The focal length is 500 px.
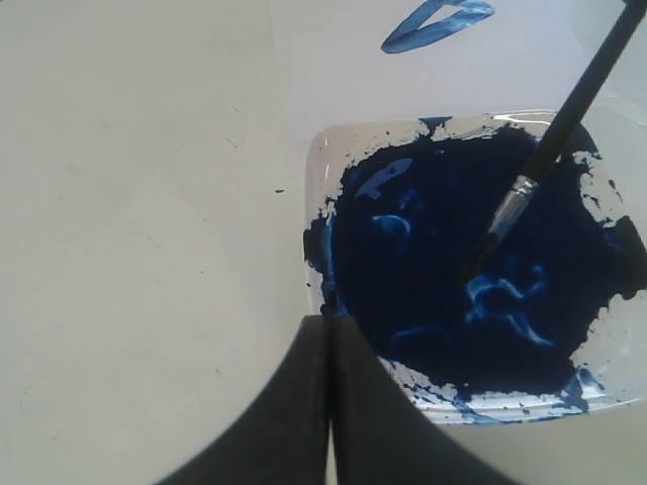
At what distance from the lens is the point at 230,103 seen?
1.505ft

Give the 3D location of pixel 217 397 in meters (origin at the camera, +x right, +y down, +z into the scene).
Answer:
(-0.067, 0.113, 0.318)

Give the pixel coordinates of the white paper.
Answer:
[334, 82]

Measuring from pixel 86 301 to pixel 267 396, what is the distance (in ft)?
1.036

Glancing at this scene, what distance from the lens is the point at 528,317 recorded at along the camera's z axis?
34.2cm

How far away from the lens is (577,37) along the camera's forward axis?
50.9cm

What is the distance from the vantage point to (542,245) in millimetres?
372

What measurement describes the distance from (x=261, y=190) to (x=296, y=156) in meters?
0.046

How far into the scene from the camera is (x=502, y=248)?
0.370m

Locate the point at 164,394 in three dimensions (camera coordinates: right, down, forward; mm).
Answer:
(-101, 111, 319)

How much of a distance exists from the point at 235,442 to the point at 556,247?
1.162ft

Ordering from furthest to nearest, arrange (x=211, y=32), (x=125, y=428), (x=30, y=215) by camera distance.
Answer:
1. (x=211, y=32)
2. (x=30, y=215)
3. (x=125, y=428)

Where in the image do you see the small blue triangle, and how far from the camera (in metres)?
(409, 37), 0.509 metres

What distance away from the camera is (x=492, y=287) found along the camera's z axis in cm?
35.4

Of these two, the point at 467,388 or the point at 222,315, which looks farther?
the point at 222,315

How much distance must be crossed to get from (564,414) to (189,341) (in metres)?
0.239

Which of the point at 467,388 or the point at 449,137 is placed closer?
the point at 467,388

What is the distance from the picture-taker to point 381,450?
0.218 feet

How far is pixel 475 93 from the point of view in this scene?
1.530 feet
